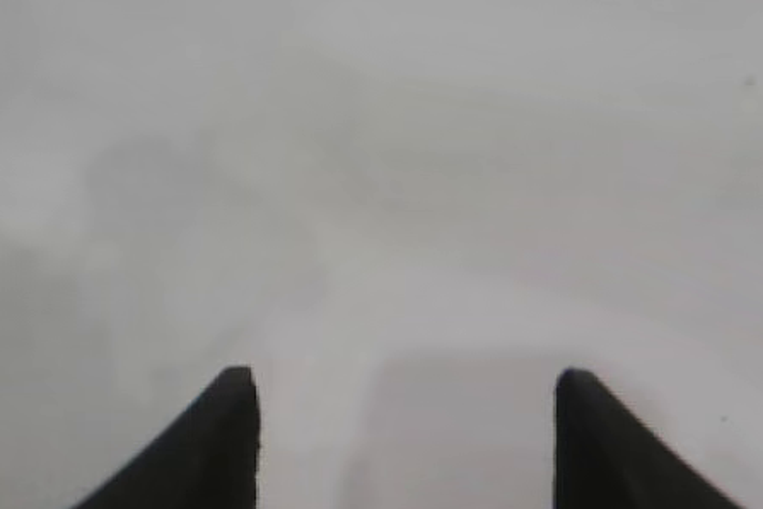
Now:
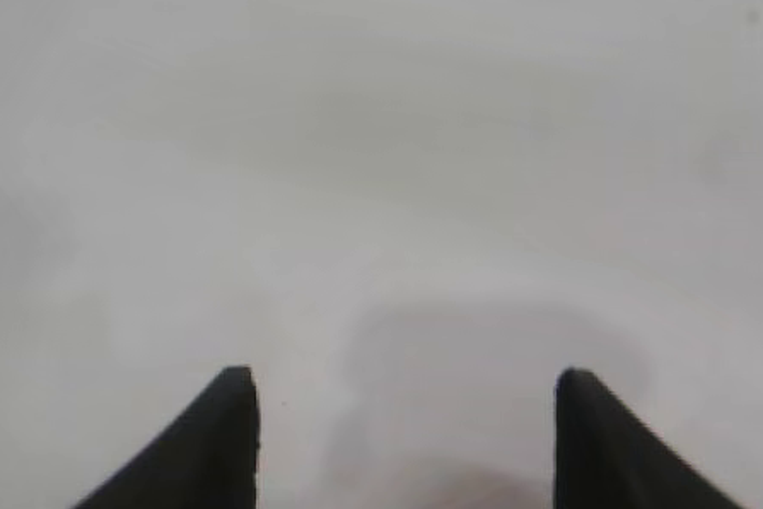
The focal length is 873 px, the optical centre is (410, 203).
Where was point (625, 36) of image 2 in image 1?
[631, 104]
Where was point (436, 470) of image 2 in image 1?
out of view
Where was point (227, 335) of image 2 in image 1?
hidden
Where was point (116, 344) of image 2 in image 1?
[138, 403]
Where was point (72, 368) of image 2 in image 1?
[95, 427]
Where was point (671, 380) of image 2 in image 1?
[681, 441]
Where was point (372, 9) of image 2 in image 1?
[388, 79]
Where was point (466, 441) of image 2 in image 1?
[479, 502]
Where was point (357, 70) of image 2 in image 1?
[373, 137]
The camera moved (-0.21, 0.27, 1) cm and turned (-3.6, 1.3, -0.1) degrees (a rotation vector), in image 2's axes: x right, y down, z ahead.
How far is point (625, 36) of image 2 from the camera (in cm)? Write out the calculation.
In image 1: (631, 104)
Lens distortion: small
Without the rotation = (631, 104) rotated by (3.6, -1.3, 0.1) degrees = (612, 49)
Parallax in x = 612 - 625 = -13 px
Pixels from centre = 612 - 410 = 202 px
Depth = (focal length * move right - pixels from centre * move ahead) / parallax = (873 * (-0.21) - 202 * 1) / (-13) = (-183.33 - 202) / (-13) = -385.33 / (-13) = 29.6 cm
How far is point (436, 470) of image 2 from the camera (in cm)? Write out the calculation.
In image 1: out of view, so can't triangulate
Estimated depth ~ 26.8 cm
